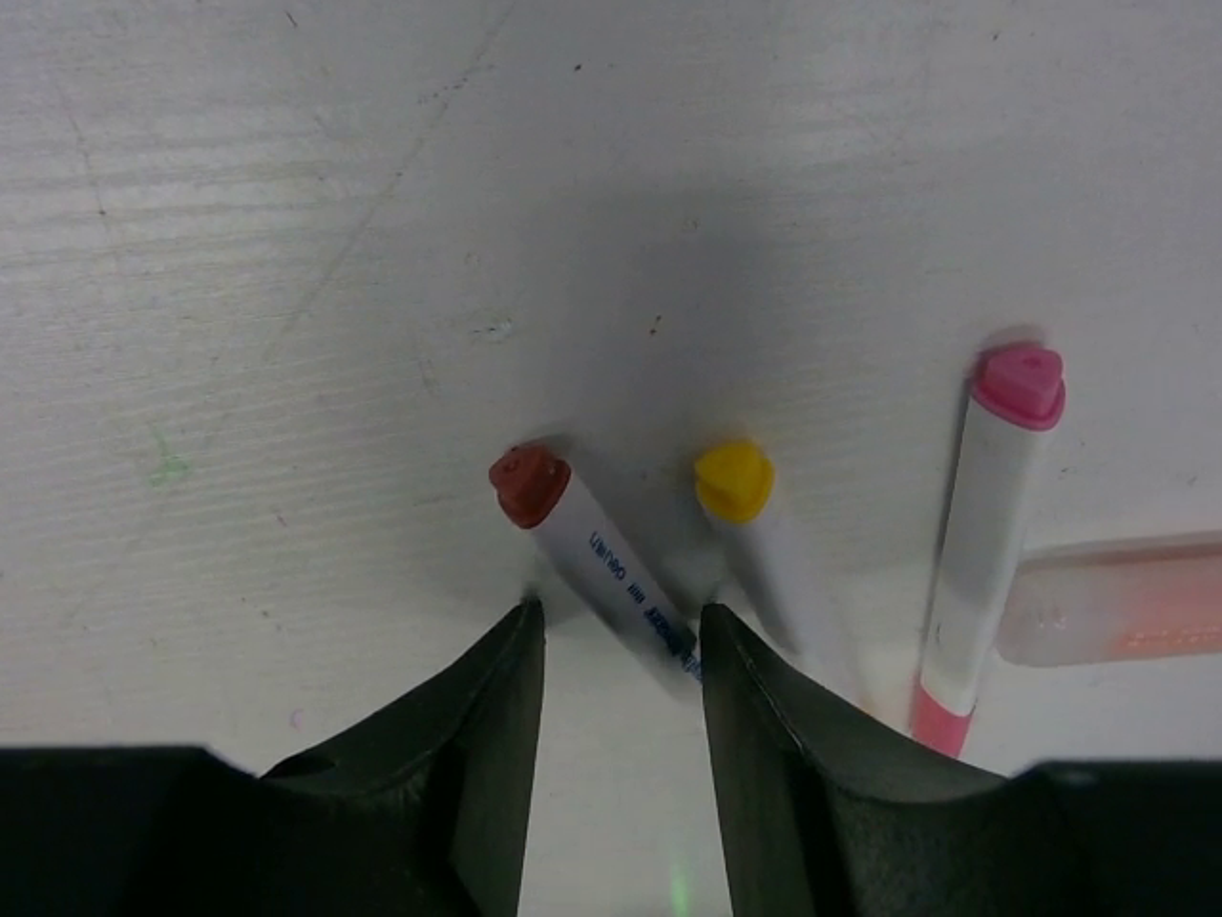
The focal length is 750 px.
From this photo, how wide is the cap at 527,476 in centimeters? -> 1.1
